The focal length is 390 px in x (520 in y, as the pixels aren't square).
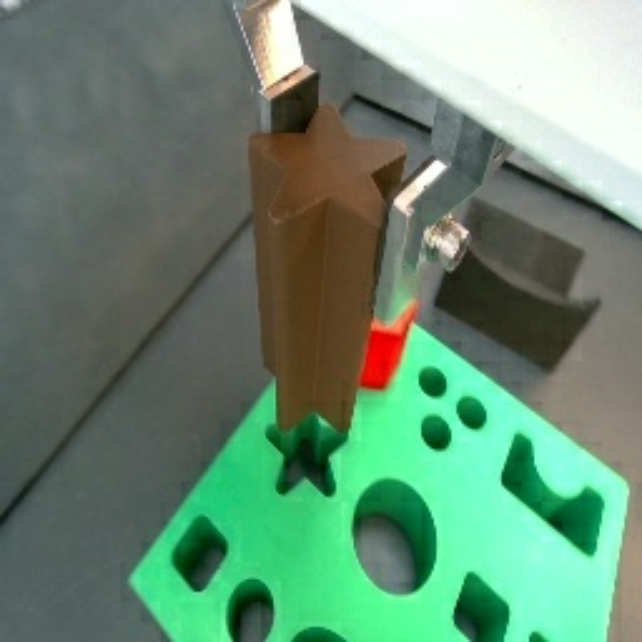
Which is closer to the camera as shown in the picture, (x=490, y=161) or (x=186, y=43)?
(x=490, y=161)

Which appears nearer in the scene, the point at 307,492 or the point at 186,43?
the point at 307,492

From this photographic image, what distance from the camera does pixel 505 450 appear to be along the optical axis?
272 mm

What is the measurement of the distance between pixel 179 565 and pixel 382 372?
0.161 meters

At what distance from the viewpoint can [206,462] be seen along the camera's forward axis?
0.308 m

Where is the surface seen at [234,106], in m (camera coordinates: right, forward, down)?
(-0.087, 0.430, -0.179)

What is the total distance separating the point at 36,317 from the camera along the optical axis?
297 mm

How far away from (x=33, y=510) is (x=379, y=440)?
0.832 ft

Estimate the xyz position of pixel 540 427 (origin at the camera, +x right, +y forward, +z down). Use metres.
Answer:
(0.164, 0.281, 0.056)

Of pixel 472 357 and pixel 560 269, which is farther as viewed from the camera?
pixel 560 269

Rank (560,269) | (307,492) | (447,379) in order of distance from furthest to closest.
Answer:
(560,269) → (447,379) → (307,492)

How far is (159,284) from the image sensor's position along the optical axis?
366mm

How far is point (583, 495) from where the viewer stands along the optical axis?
0.881 ft

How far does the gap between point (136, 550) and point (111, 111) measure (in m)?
0.275

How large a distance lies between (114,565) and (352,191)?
0.859 feet

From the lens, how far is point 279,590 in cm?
22.3

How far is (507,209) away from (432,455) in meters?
0.317

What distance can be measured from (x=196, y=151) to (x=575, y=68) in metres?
0.384

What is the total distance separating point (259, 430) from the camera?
0.269 meters

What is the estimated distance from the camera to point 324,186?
124mm

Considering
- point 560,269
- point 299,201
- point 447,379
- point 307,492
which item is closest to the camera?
point 299,201

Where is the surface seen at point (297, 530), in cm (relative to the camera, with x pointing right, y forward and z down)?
(-1.0, 23.9, 9.5)

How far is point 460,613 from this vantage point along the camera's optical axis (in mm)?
261
